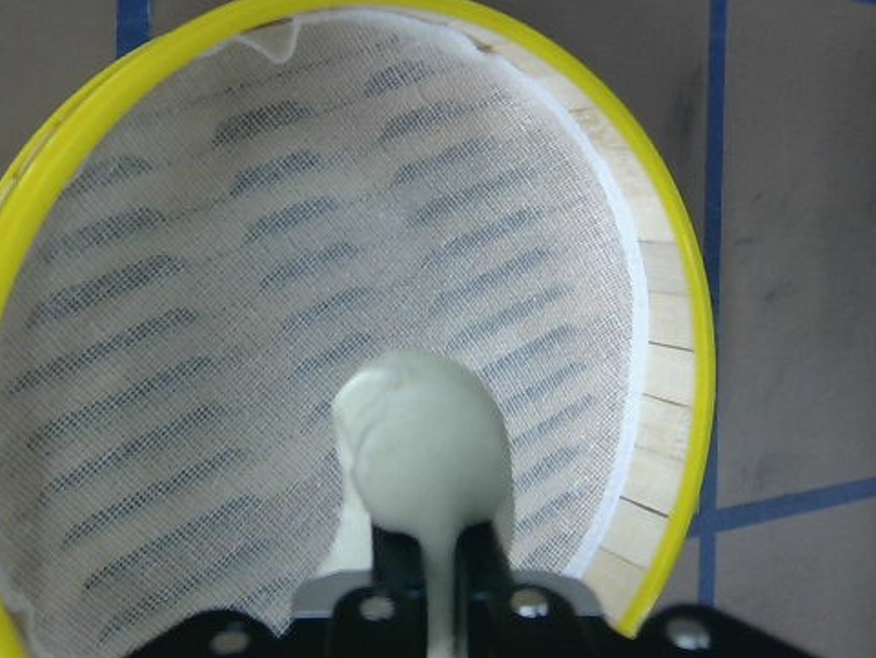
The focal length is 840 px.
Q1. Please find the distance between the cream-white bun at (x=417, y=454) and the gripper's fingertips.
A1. Roughly 0.021 m.

